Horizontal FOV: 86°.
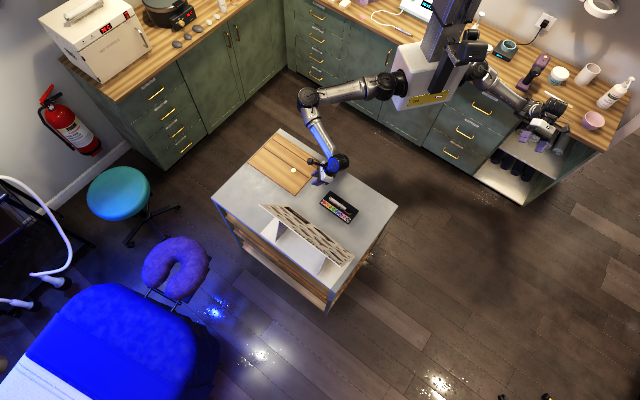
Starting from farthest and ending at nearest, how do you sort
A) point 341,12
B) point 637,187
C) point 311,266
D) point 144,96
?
point 637,187, point 341,12, point 144,96, point 311,266

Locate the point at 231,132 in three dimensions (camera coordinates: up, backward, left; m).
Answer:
(0.566, -2.887, 0.742)

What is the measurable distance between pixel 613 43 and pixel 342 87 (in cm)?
158.2

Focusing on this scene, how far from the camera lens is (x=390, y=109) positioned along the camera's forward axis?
2.67 metres

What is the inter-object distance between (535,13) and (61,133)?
293.6 cm

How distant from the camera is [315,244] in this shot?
1.38 metres

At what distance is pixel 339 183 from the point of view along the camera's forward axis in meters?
1.76

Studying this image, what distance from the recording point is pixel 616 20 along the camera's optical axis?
1.81 metres

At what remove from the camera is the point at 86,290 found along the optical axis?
5.404 feet

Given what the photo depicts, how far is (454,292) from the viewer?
2.38m

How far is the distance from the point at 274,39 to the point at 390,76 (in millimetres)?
1523

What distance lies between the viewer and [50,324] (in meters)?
1.57

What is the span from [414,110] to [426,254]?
105.2 cm

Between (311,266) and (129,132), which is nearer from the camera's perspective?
(311,266)

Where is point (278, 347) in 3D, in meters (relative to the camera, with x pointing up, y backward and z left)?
(-0.942, -2.198, 0.265)

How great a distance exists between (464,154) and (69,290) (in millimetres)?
2906

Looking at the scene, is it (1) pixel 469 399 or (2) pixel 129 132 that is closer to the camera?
(1) pixel 469 399

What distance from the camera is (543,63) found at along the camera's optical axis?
1808 mm

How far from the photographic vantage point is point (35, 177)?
89.80 inches

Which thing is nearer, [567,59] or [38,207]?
[567,59]

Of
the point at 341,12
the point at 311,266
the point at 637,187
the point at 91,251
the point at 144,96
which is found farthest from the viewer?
the point at 637,187

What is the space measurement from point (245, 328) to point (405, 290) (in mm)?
1105

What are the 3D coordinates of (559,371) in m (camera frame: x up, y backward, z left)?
(-1.093, -2.195, -1.527)
